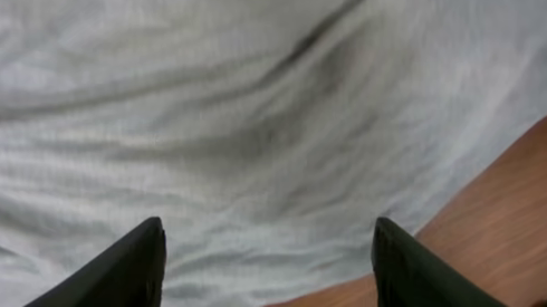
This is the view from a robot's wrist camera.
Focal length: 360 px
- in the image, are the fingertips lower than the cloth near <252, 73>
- Yes.
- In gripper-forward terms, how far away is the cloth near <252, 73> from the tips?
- Approximately 138 millimetres.
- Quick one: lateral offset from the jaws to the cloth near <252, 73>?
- Left 11 millimetres.
